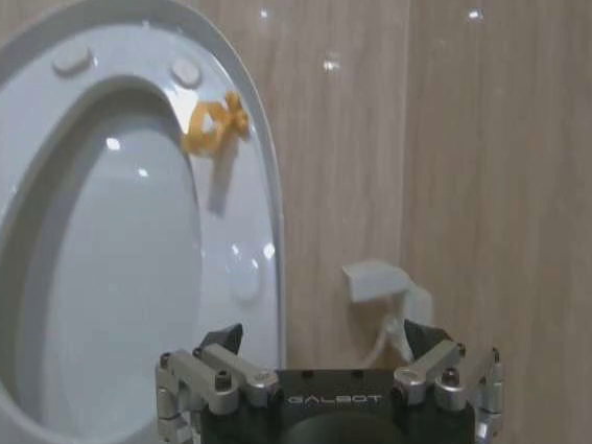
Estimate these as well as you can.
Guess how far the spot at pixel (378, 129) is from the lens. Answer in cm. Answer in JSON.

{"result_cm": 67.9}

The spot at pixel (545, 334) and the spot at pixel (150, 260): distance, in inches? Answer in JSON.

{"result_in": 18.6}

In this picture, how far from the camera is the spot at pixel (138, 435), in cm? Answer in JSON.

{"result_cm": 29.2}

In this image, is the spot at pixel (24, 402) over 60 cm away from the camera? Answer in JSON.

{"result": false}

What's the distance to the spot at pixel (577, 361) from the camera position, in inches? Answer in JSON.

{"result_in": 12.9}

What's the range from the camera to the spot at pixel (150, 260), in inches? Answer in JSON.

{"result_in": 16.5}

